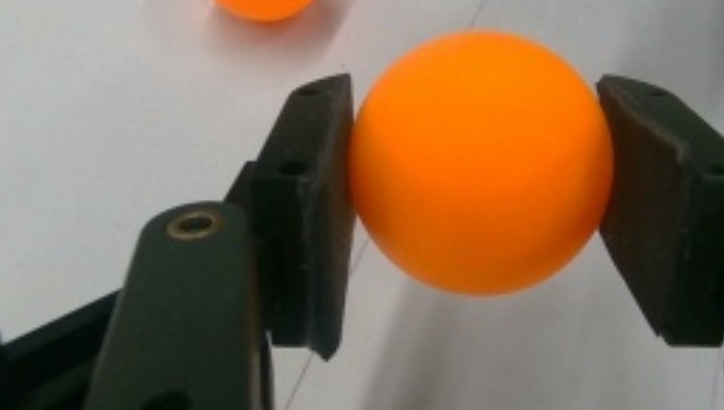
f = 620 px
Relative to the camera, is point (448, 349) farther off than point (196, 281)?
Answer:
Yes.
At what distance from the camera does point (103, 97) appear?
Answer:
0.183 meters.
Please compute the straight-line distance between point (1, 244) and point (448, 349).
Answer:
0.112 meters.
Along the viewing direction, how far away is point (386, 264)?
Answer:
0.157 meters.
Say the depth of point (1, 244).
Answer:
0.161 meters.
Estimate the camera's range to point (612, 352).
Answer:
0.145 meters.
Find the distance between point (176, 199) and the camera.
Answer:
0.167 meters.
